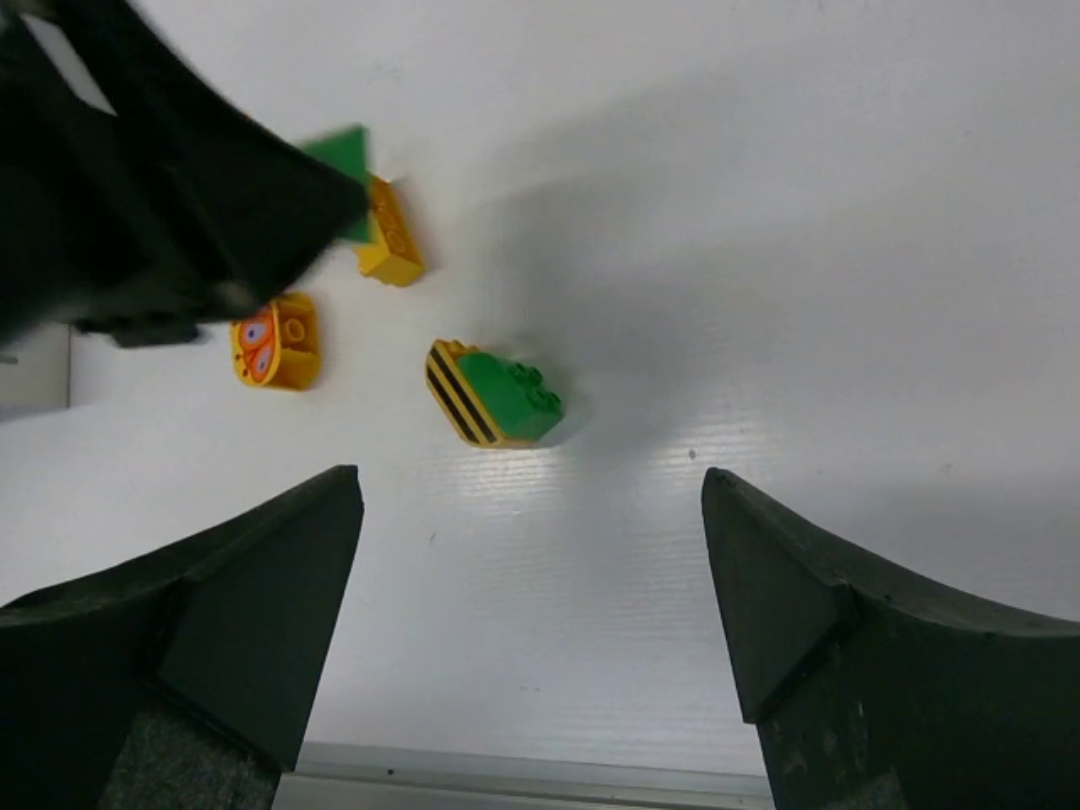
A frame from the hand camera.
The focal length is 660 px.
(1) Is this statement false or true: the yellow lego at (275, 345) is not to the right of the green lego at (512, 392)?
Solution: True
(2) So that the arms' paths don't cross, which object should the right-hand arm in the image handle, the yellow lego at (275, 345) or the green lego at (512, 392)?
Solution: The green lego
